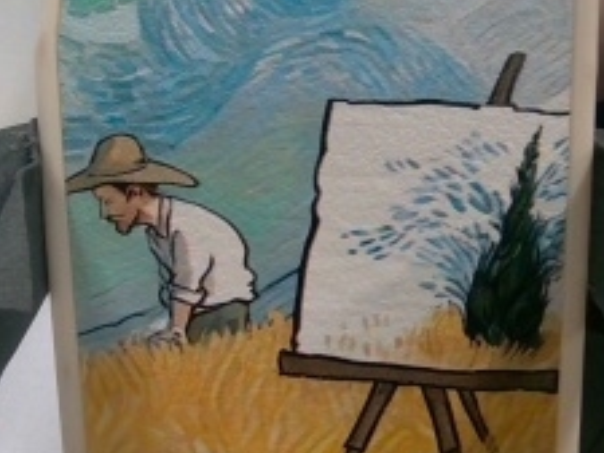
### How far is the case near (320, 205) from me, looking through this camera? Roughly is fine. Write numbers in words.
eight centimetres

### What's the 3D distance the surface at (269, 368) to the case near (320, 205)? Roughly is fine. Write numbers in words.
two centimetres

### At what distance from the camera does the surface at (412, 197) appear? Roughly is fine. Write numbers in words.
eight centimetres

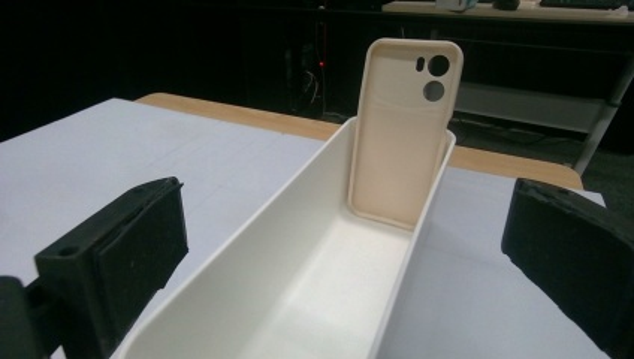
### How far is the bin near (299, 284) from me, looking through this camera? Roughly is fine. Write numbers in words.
twenty-seven centimetres

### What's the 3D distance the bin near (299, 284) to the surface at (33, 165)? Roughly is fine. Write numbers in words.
forty-three centimetres

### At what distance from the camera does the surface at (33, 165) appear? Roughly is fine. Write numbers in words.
forty-four centimetres

